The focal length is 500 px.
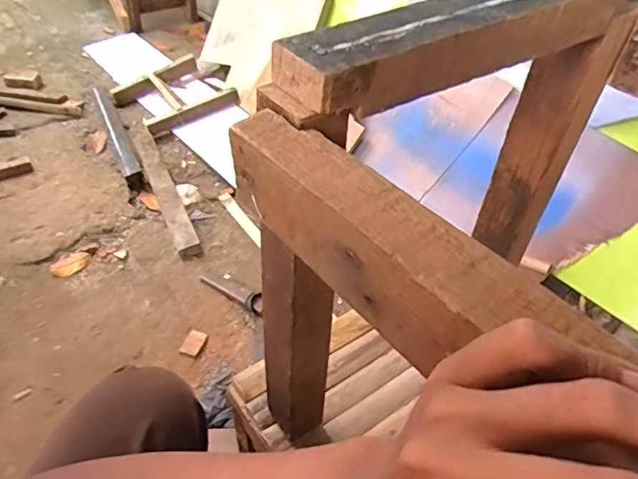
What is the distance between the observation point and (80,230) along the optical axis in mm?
1325

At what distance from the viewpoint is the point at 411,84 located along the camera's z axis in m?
0.312

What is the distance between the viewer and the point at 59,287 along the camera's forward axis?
47.21 inches

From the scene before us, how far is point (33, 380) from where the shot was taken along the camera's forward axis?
39.21 inches

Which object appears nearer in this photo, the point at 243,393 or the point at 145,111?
the point at 243,393

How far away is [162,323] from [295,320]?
806mm

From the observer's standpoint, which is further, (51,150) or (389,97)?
(51,150)

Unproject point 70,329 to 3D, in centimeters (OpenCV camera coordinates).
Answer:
(-56.3, 20.4, 110.1)

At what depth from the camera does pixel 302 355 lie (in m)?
0.436

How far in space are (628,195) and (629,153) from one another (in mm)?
90

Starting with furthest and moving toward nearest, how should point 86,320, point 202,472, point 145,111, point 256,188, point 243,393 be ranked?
1. point 145,111
2. point 86,320
3. point 243,393
4. point 256,188
5. point 202,472

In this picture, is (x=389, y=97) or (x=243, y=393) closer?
(x=389, y=97)

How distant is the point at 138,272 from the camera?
4.100 feet

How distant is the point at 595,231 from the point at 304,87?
3.552ft

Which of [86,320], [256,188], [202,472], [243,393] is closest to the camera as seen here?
[202,472]

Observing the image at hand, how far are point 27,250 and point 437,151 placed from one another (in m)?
1.113

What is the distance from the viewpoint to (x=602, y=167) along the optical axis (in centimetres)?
115.6

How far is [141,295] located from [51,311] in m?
0.207

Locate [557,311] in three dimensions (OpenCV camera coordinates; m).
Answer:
(0.088, 0.027, 0.192)

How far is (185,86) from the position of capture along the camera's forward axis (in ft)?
6.378

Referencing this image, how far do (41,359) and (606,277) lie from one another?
4.039 ft

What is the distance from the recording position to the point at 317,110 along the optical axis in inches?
11.11

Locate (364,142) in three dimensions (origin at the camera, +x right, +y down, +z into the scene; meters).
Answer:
(0.130, -0.281, 1.461)
